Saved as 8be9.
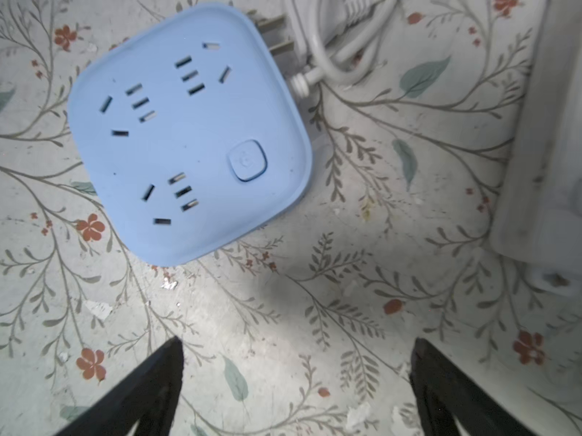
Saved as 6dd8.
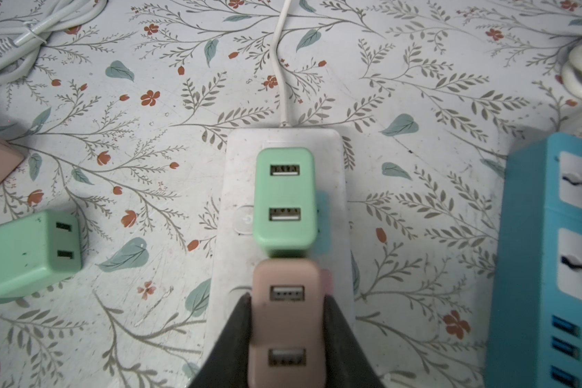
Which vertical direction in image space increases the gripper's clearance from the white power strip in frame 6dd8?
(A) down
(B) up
A
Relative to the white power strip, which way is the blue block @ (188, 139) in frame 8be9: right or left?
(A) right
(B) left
B
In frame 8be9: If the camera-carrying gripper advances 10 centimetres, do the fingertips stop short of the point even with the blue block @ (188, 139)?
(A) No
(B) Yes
A
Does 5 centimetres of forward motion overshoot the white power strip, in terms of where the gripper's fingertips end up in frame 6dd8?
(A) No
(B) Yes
A
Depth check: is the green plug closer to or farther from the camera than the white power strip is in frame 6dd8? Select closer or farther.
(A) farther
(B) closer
B
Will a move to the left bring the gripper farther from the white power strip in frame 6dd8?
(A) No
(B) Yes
A
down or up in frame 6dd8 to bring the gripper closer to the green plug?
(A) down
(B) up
B
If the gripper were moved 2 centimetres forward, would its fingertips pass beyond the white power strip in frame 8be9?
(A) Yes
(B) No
B
